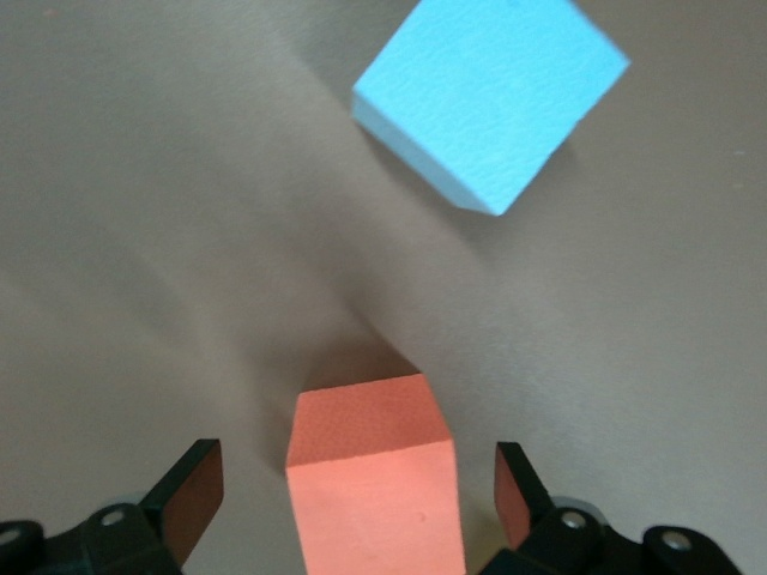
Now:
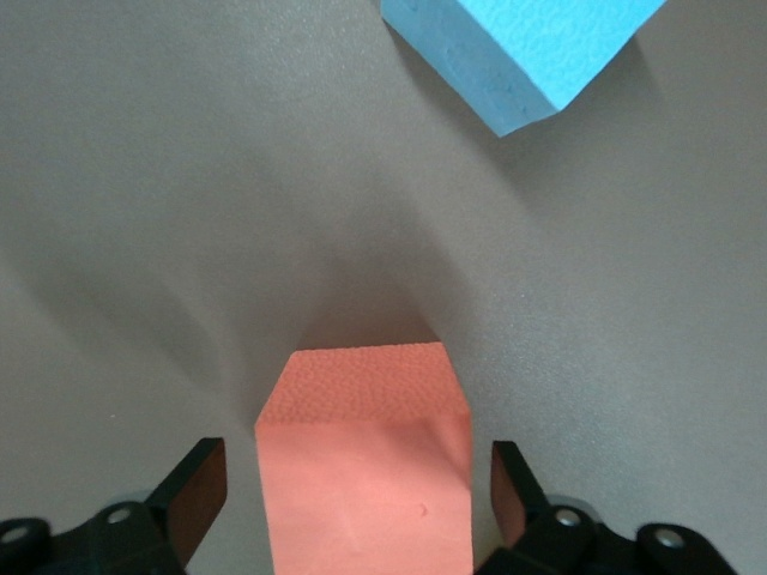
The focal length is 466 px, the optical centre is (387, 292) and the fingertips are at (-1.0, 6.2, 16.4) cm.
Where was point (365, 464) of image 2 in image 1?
[373, 486]
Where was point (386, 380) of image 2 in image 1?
[382, 415]
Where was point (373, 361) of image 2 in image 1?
[368, 397]
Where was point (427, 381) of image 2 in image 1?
[415, 413]
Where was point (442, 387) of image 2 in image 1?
[428, 417]
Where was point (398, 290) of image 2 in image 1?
[381, 335]
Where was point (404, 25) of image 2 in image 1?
[372, 129]
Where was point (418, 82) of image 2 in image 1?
[387, 166]
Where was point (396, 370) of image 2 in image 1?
[389, 405]
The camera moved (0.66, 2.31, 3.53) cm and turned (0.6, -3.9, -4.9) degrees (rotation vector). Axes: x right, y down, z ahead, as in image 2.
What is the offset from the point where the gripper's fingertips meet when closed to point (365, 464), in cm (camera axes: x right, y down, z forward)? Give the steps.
In image 1: (373, 486)
Lens distortion: small
With the camera's turn undone = (373, 486) rotated by (-0.6, 3.9, 4.9) degrees = (388, 491)
Shift in y = 491 - 464 = 27 px
Pixels from centre = 491 - 292 = 199 px
Depth = (focal length × move down - pixels from centre × move ahead) / shift = (466 × 2.31 - 199 × 3.53) / 27 = (1076.46 - 702.47) / 27 = 373.99 / 27 = 13.9 cm
Right of the camera = (x - centre x) × depth / focal length = (365 - 387) × 13.9 / 466 = -0.7 cm
Down from the camera = (y - centre y) × depth / focal length = (464 - 292) × 13.9 / 466 = 5.1 cm
Offset = (right, down, depth) - fingertips = (-0.7, 5.1, 13.9) - (-1.0, 6.2, 16.4) = (0.3, -1.1, -2.5) cm
If I closed now, would that point be between the fingertips? maybe
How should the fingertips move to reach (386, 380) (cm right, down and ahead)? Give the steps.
In image 1: (382, 415)
Lens distortion: small
With the camera's turn undone = (382, 415) rotated by (-0.6, 3.9, 4.9) degrees = (403, 421)
Shift in y = 421 - 380 = 41 px
Pixels from centre = 421 - 292 = 129 px
Depth = (focal length × move down - pixels from centre × move ahead) / shift = (466 × 2.31 - 129 × 3.53) / 41 = (1076.46 - 455.37) / 41 = 621.09 / 41 = 15.1 cm
Right of the camera = (x - centre x) × depth / focal length = (386 - 387) × 15.1 / 466 = 0.0 cm
Down from the camera = (y - centre y) × depth / focal length = (380 - 292) × 15.1 / 466 = 2.9 cm
Offset = (right, down, depth) - fingertips = (0.0, 2.9, 15.1) - (-1.0, 6.2, 16.4) = (1.0, -3.3, -1.3) cm
If I closed now, would that point be between the fingertips? no
